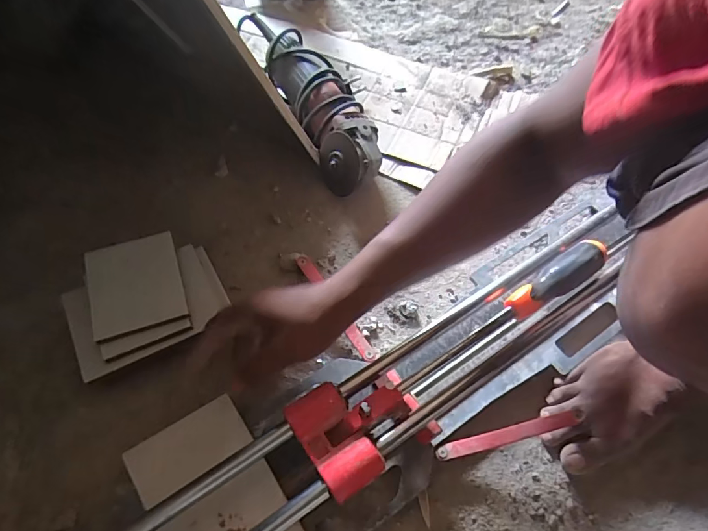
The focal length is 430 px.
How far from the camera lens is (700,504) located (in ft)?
1.26

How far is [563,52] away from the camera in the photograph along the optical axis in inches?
30.55

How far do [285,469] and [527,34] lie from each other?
2.672ft

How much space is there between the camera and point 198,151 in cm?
65.6

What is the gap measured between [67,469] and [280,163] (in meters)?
0.43

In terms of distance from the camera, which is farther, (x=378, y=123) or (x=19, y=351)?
(x=378, y=123)

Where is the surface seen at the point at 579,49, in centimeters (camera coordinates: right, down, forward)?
(39.9, -37.6, 77.7)

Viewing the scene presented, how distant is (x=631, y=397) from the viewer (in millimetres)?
396

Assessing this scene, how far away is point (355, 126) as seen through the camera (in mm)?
557

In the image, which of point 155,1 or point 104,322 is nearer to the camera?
point 104,322

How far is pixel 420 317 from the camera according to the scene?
0.49 metres

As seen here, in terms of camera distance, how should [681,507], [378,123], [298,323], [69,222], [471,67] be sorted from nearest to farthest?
[298,323] < [681,507] < [69,222] < [378,123] < [471,67]

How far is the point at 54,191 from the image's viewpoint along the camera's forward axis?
0.59 m

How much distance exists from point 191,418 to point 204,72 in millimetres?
560

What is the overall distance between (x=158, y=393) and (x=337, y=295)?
228 mm

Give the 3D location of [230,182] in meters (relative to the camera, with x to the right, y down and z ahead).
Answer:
(-0.161, -0.107, 0.591)

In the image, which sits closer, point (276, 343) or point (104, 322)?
point (276, 343)

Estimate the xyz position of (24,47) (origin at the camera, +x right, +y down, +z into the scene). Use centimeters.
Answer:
(-46.4, -30.5, 66.9)

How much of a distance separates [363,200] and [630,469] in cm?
42.2

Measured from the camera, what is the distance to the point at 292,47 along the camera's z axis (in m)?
0.62

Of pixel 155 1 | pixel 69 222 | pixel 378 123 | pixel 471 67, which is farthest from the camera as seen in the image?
pixel 155 1

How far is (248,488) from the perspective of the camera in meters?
0.37

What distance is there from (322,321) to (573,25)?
2.664ft
